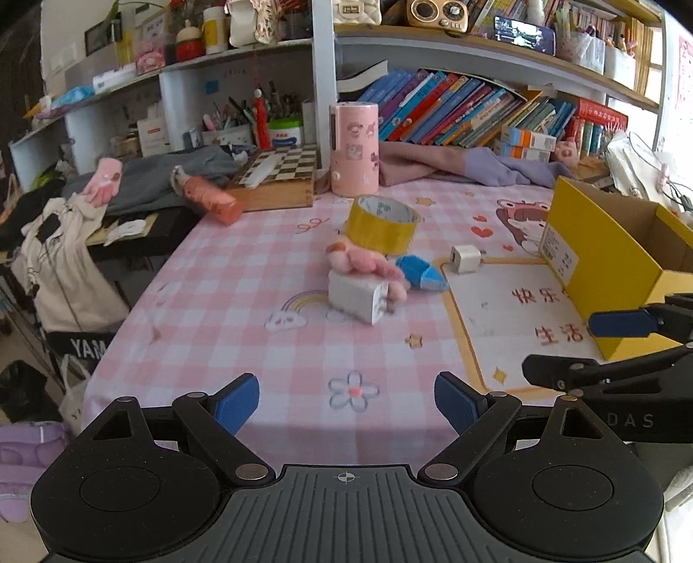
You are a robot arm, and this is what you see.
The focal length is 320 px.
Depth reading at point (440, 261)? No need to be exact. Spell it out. three hundred seventy-six millimetres
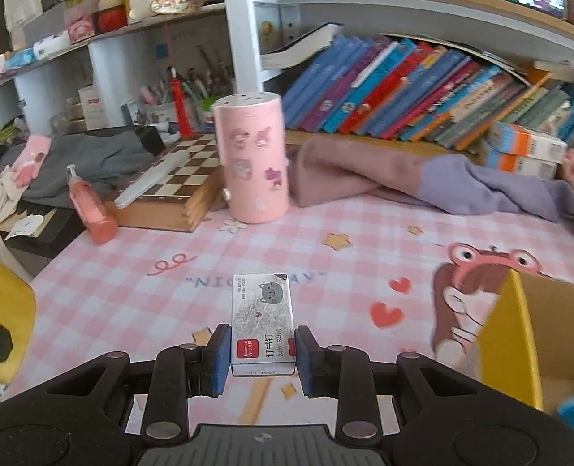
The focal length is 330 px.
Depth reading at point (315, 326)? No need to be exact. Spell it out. three hundred millimetres
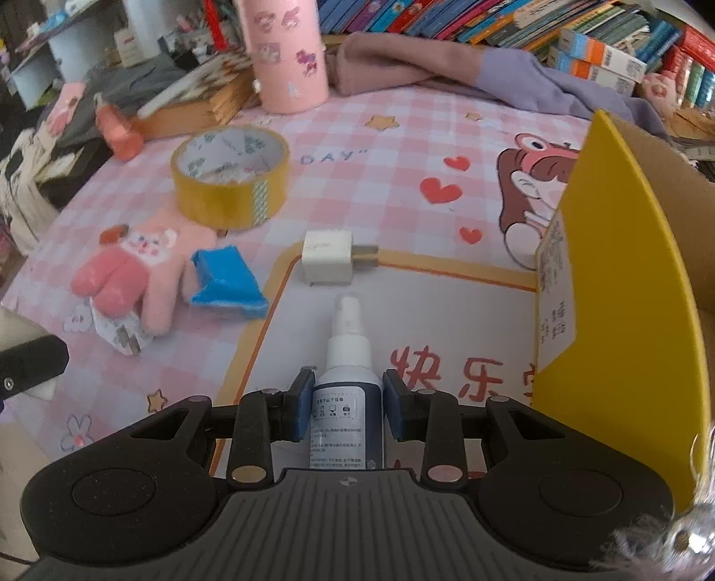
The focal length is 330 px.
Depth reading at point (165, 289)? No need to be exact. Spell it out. one hundred eighty-two millimetres
